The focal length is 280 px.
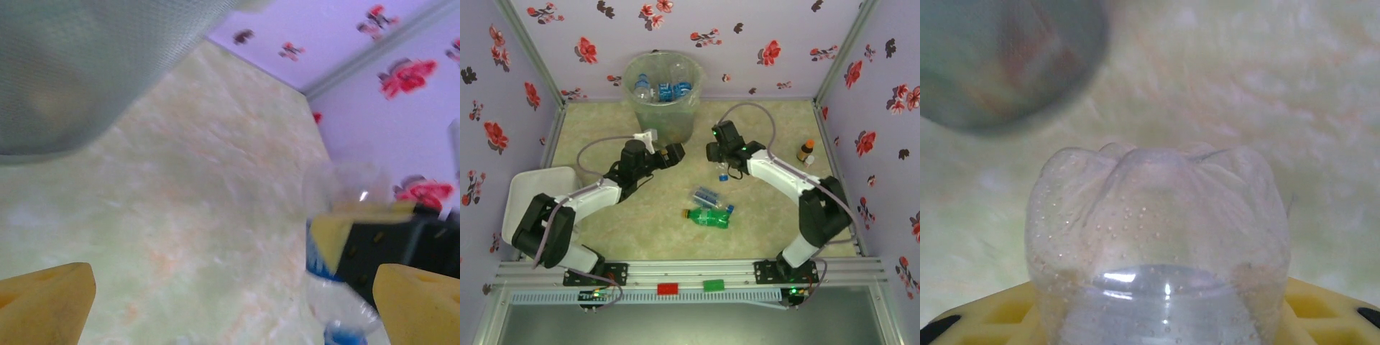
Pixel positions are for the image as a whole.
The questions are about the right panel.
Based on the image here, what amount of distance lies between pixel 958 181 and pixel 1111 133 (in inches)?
5.85

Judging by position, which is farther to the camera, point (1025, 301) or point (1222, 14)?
point (1222, 14)

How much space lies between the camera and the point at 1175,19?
0.285m

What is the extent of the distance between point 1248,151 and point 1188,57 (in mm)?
109

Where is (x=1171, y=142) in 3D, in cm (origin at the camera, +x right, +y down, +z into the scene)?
(1.7, -2.7, 24.8)

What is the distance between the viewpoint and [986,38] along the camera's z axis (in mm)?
159

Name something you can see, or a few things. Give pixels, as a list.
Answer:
- clear bottle [1157, 230]

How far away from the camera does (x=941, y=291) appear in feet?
0.755

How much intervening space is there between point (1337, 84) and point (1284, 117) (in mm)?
58

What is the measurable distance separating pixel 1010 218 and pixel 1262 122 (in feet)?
0.777

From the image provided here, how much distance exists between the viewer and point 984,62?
170 millimetres

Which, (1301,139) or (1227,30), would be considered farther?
(1227,30)

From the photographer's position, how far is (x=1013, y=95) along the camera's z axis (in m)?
0.211

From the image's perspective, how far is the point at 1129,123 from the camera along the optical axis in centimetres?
25.7

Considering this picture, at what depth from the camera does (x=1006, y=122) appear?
23.9 cm

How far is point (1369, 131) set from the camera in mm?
235

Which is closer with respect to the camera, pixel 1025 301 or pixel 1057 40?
pixel 1025 301

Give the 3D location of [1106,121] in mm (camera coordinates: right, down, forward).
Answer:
(-42, -48, 259)
